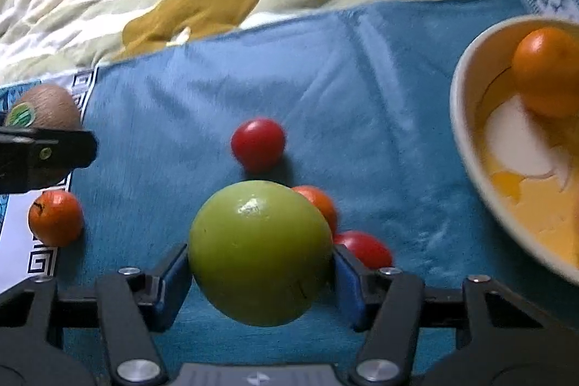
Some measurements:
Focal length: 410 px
> Which is nearer in depth, the teal blanket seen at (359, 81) or the green apple?
green apple
> Ignore everything else; how wide is the green apple (cm)?
4.7
> Camera-to-bowl range (cm)?
20.8
